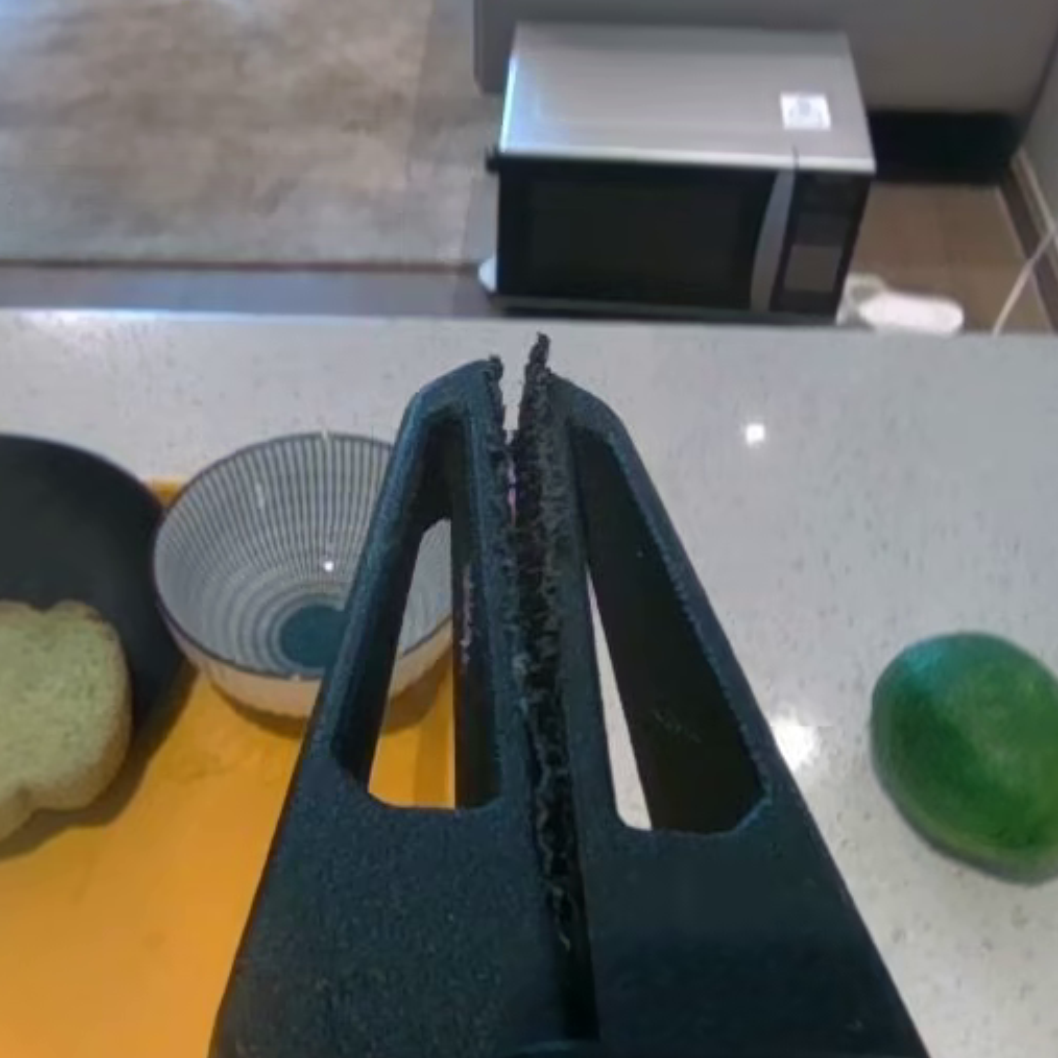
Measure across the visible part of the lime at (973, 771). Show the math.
Real size ~ 6.8 cm
Endpoints: (920, 836), (1055, 674)
Size in pixels = sqrt((1055 - 920)**2 + (836 - 674)**2) = 211 px
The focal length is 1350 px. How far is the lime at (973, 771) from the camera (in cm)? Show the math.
Depth = focal length * real size / size in pixels = 1350 * 6.8 / 211 = 43.5 cm
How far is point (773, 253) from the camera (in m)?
1.86
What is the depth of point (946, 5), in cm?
199.3
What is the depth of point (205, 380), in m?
0.63
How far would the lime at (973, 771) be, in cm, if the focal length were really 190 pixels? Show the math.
Depth = focal length * real size / size in pixels = 190 * 6.8 / 211 = 6.1 cm
